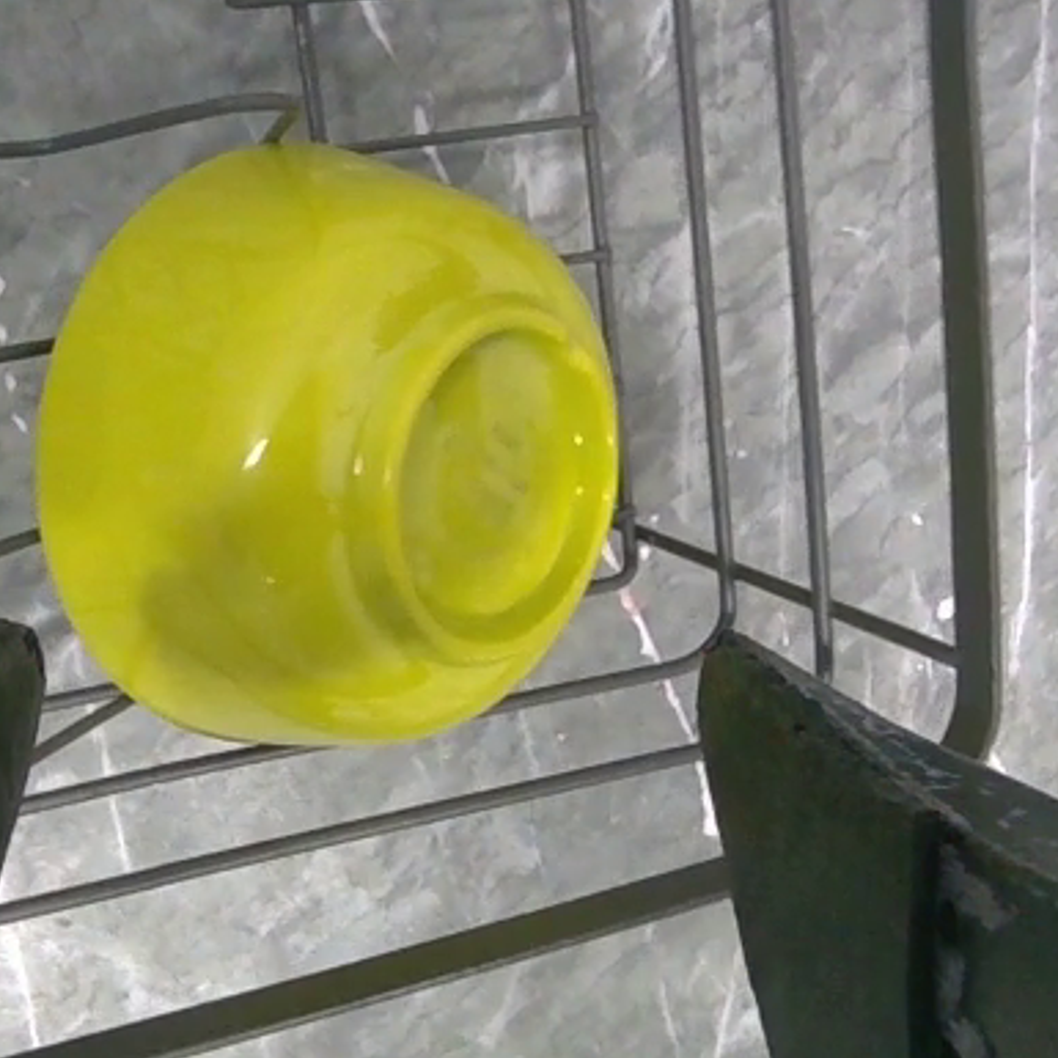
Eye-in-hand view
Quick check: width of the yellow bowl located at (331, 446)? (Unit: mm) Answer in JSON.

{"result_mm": 96}

